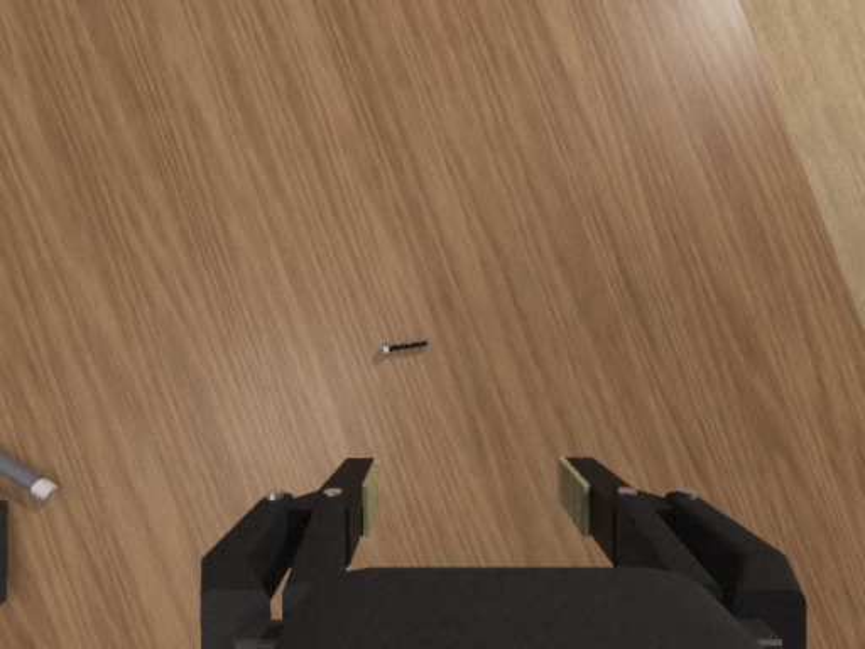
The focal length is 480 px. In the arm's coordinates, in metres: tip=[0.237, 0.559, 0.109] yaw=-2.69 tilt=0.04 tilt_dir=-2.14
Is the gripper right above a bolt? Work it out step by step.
Bolt: at (399, 347)
Where the gripper would land: (450, 416)
Error right in the image ≈ -0.030 m
Error up in the image ≈ 0.041 m
Image right, in the arm's axes = (cos(yaw), sin(yaw)) = (cos(-2.69), sin(-2.69)) = (-0.900, -0.436)
Image up, in the arm's axes = (-sin(yaw), cos(yaw)) = (0.436, -0.900)
Move = error right × image right + error up × image up = -0.030 × (-0.900, -0.436) + 0.041 × (0.436, -0.900) = (0.045, -0.024) m
Goal = tip + move = (0.237, 0.559) + (0.045, -0.024) = (0.282, 0.535) m
Length of the move = √(0.045² + (-0.024)²) = 0.051 m
Lined up (within 0.02 m)? 0.051 ≥ 0.02, so no
